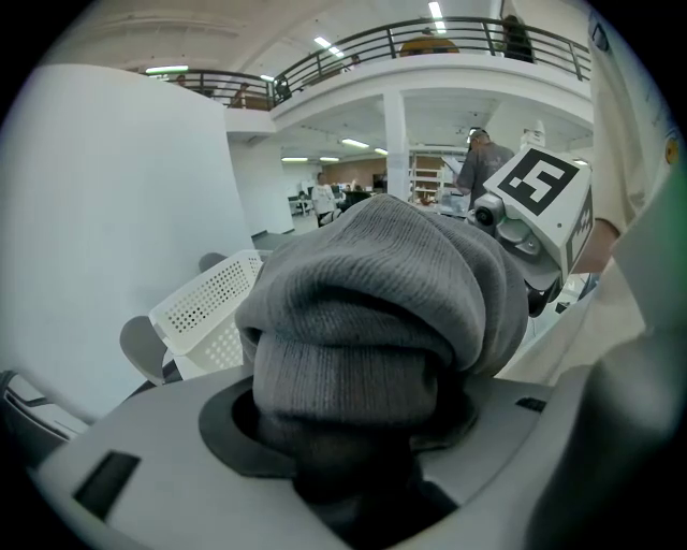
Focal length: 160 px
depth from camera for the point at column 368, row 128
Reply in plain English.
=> Looks like 3.29 meters.
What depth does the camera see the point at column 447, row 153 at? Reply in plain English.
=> The depth is 1.73 meters.
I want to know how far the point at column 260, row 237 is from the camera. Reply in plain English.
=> Depth: 4.27 meters.
